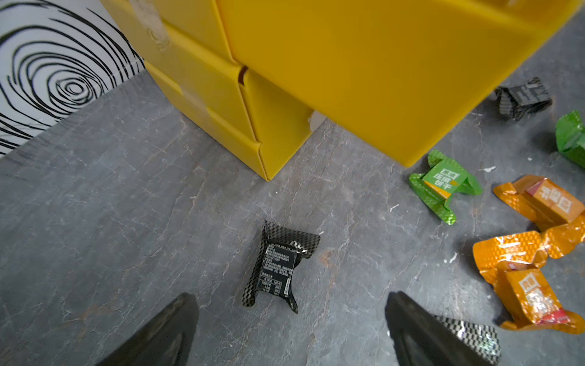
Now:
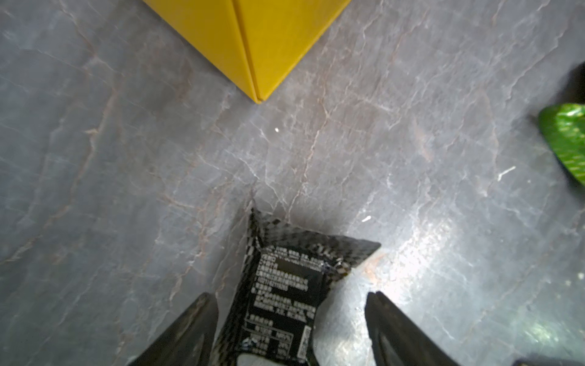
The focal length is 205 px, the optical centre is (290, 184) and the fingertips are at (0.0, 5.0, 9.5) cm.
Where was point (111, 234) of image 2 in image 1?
[197, 243]
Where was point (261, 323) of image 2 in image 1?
[267, 276]
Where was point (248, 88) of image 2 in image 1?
[263, 175]
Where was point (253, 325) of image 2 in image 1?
[263, 277]
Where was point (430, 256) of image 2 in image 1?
[356, 251]
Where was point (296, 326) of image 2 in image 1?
[283, 278]
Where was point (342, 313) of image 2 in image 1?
[310, 281]
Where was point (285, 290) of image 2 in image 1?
[278, 261]
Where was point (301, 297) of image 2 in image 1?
[285, 264]
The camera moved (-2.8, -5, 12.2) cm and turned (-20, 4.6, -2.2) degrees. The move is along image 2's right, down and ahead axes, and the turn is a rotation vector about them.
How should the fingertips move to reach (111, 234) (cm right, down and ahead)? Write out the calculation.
Same point in image 1: (197, 243)
Lens distortion: small
Corrected for the turn = (197, 243) rotated by (20, -4.6, 2.2) degrees = (179, 167)
Parallax in x = 179 − 111 = 68 px
Pixels from centre = 179 − 290 = -111 px
Depth = (focal length × move right − pixels from centre × move ahead) ÷ parallax = (205 × (-2.8) − (-111) × 12.2) ÷ 68 = (-574 − (-1354.2)) ÷ 68 = 780.2 ÷ 68 = 11.5 cm
Right of the camera ≈ -10.1 cm
Down from the camera ≈ 2.6 cm
From the fingertips = (right, down, depth) − fingertips = (-10.1, 2.6, 11.5) − (0.0, 5.0, 9.5) = (-10.1, -2.4, 2.0) cm
Between the fingers? no
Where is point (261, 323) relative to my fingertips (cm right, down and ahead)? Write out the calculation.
Same point in image 1: (267, 276)
Lens distortion: small
Corrected for the turn = (267, 276) rotated by (20, -4.6, 2.2) degrees = (251, 198)
Parallax in y = 198 − 323 = -125 px
Pixels from centre = 198 − 184 = 14 px
Depth = (focal length × move down − pixels from centre × move ahead) ÷ parallax = (205 × (-5) − 14 × 12.2) ÷ (-125) = (-1025 − 170.8) ÷ (-125) = -1195.8 ÷ (-125) = 9.6 cm
Right of the camera ≈ -1.3 cm
Down from the camera ≈ 6.1 cm
From the fingertips = (right, down, depth) − fingertips = (-1.3, 6.1, 9.6) − (0.0, 5.0, 9.5) = (-1.3, 1.1, 0.1) cm
Between the fingers? yes
